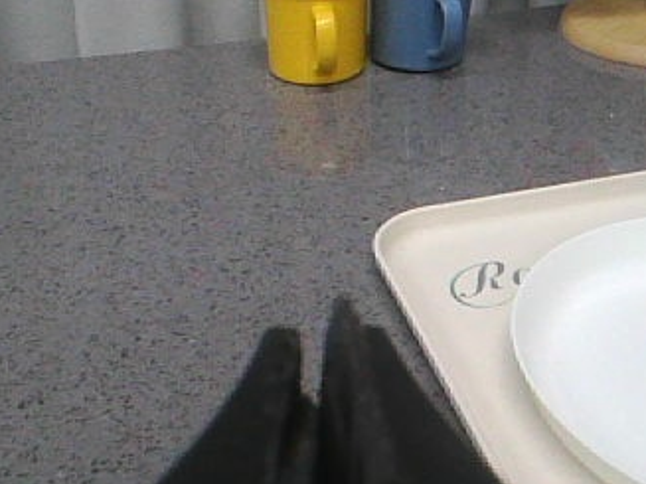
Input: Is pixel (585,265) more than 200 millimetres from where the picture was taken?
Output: Yes.
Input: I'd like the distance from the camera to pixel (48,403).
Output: Roughly 379 millimetres.
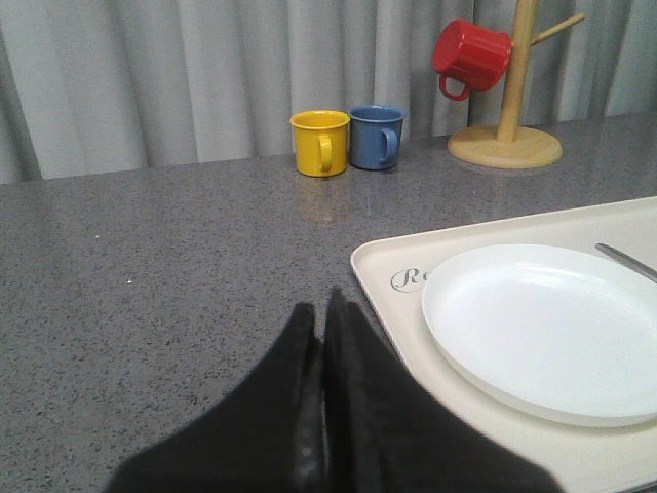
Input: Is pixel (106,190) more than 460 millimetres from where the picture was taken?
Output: Yes.
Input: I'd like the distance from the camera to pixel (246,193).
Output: Roughly 608 millimetres.
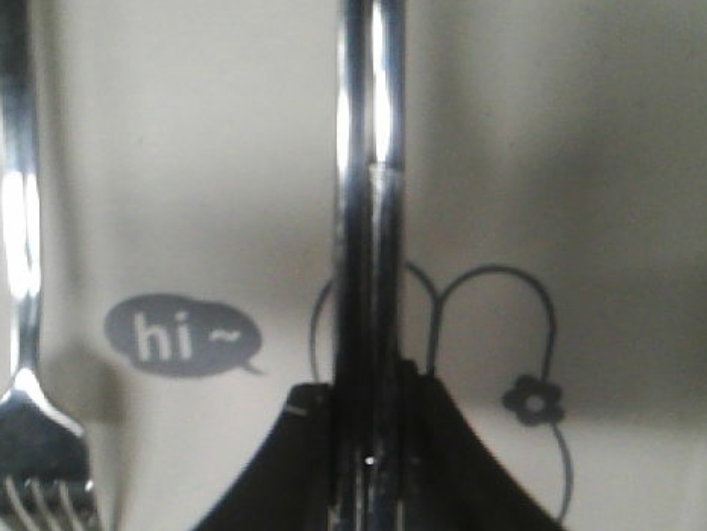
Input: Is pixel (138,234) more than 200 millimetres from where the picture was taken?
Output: No.
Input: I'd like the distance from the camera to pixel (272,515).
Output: Roughly 79 millimetres.
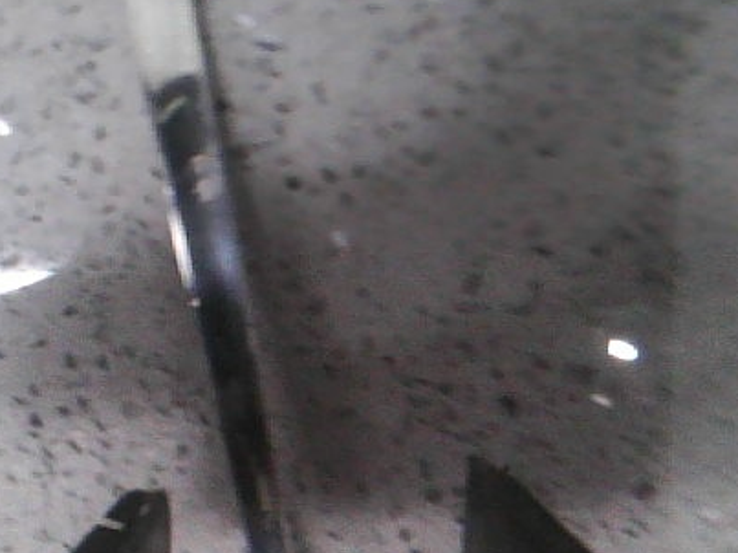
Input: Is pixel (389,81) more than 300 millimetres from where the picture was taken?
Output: No.
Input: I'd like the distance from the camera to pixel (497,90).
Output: Roughly 132 millimetres.
